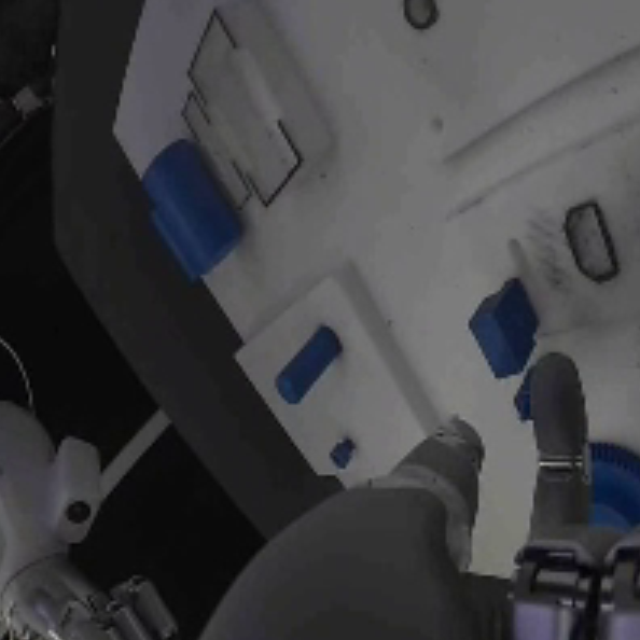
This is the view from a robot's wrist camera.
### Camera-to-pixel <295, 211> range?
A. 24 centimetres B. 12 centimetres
A. 24 centimetres

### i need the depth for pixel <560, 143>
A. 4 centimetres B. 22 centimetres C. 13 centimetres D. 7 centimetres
C. 13 centimetres

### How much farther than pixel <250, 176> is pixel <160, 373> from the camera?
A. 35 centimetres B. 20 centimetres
A. 35 centimetres

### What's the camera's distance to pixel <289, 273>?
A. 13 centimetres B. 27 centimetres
B. 27 centimetres

